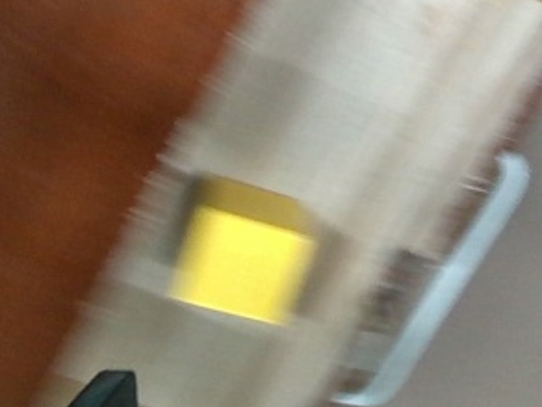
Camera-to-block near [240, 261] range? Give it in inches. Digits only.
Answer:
14.5
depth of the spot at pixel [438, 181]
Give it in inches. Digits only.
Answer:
13.4
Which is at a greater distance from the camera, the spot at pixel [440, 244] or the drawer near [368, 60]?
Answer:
drawer near [368, 60]
